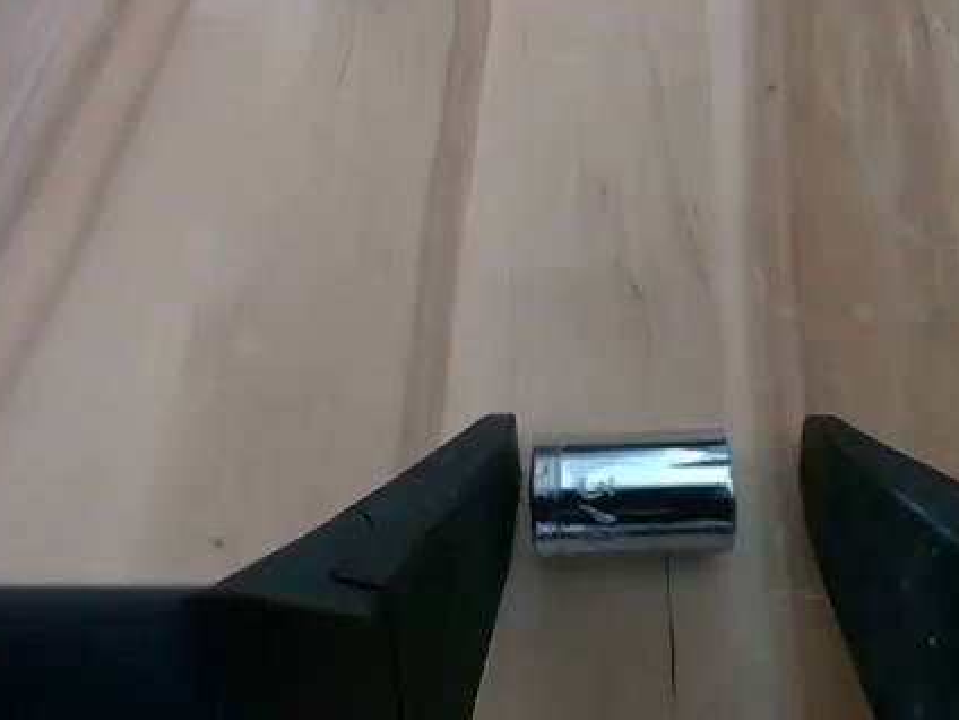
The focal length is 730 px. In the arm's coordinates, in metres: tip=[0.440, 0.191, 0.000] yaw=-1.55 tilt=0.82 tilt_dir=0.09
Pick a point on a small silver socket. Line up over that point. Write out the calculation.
Small silver socket: at (634, 496)
Going straight down, the gripper lands at: (660, 440)
Gap right in the image ≈ -0.004 m
Gap up in the image ≈ -0.010 m
Image right, in the arm's axes = (cos(yaw), sin(yaw)) = (cos(-1.55), sin(-1.55)) = (0.021, -1.000)
Image up, in the arm's axes = (-sin(yaw), cos(yaw)) = (1.000, 0.021)
Move = gap right × image right + gap up × image up = -0.004 × (0.021, -1.000) + (-0.010) × (1.000, 0.021) = (-0.010, 0.004) m
Target = tip + move = (0.440, 0.191) + (-0.010, 0.004) = (0.430, 0.195) m
Distance to move = √((-0.010)² + 0.004²) = 0.011 m
Lined up already (within 0.02 m)? 0.011 < 0.02, so yes
